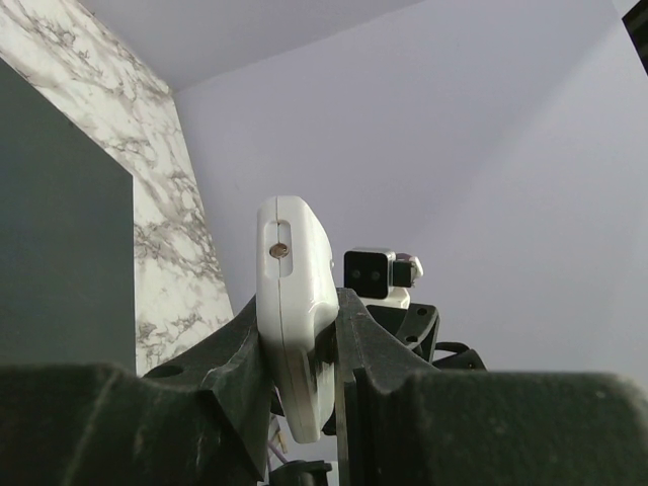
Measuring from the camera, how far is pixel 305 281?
10.4 centimetres

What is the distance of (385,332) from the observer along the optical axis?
102mm

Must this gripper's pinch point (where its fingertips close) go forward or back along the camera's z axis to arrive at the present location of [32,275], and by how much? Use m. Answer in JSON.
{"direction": "forward", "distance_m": 0.151}

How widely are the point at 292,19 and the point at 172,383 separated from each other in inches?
34.48

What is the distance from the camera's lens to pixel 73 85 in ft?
1.670

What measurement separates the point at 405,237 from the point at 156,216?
1.552 ft

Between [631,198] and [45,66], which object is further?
[631,198]

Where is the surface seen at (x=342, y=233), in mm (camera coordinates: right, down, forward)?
(34, -30, 832)

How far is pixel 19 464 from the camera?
0.029 metres

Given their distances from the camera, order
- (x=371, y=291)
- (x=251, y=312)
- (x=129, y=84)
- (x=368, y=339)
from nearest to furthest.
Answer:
(x=368, y=339) → (x=251, y=312) → (x=371, y=291) → (x=129, y=84)

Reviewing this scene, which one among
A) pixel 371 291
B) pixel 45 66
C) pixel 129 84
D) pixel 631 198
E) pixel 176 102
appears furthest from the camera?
pixel 176 102

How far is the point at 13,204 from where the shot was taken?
0.997ft

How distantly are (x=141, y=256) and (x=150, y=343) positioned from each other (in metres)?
0.121

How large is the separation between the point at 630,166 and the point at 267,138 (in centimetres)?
74.2

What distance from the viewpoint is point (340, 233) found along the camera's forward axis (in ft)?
2.731

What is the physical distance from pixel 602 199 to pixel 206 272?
789mm

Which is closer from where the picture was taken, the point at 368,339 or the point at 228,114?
the point at 368,339

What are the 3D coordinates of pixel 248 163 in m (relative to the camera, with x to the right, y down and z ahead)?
(-0.171, -0.184, 0.868)

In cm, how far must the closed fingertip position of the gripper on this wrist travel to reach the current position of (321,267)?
4.2

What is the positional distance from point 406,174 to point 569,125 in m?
0.343

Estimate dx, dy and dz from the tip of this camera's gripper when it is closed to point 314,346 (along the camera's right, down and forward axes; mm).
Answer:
(3, 7, -45)

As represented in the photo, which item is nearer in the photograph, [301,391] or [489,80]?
[301,391]

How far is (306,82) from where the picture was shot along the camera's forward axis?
2.860 feet

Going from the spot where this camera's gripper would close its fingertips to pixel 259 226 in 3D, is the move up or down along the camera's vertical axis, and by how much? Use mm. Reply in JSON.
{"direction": "up", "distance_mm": 25}

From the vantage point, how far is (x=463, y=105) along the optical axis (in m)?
0.827

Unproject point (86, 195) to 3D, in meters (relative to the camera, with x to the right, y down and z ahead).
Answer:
(-0.241, -0.052, 0.394)

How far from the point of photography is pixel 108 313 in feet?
1.217
